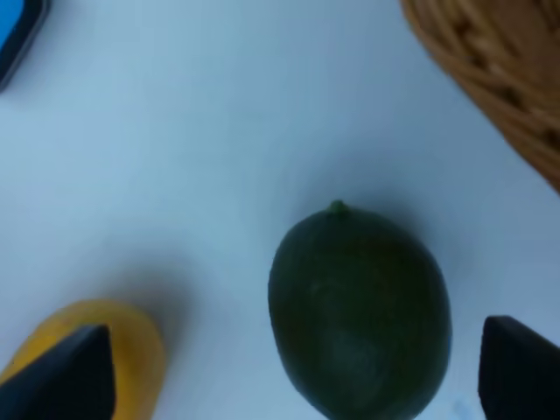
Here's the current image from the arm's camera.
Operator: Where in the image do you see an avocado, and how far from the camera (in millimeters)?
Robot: (359, 311), 147mm
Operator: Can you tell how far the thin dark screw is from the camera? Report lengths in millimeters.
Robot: Not in this picture
